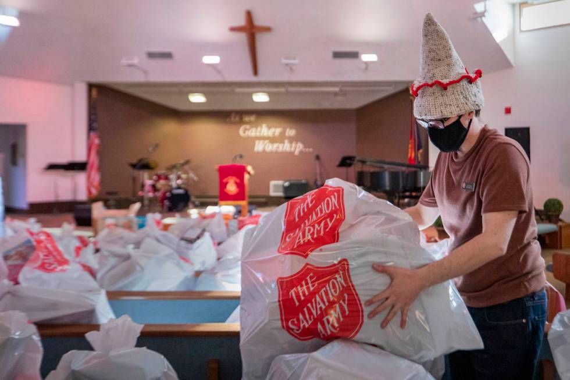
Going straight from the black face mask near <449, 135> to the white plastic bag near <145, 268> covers 2.2 m.
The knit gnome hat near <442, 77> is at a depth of 2.4 m.
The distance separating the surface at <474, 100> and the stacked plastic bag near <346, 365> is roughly 1.0 m.
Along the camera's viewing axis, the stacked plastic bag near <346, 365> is 2.2 m out.
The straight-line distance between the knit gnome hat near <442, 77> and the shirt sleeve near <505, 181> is 0.4 m.
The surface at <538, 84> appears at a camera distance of 3.4 m.
